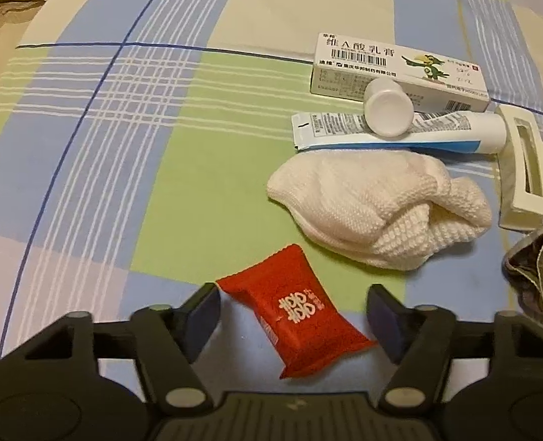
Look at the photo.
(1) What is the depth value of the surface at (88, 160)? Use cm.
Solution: The distance between the lens and the surface at (88, 160) is 22.1cm.
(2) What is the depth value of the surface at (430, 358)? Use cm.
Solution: The distance between the lens and the surface at (430, 358) is 7.2cm.
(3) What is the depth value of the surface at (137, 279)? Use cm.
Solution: The distance between the lens and the surface at (137, 279) is 19.1cm.
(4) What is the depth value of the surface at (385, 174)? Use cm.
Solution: The distance between the lens and the surface at (385, 174) is 15.6cm.
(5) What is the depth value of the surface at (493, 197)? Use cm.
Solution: The distance between the lens and the surface at (493, 197) is 21.4cm.
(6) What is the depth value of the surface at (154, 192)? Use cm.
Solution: The distance between the lens and the surface at (154, 192) is 21.2cm.
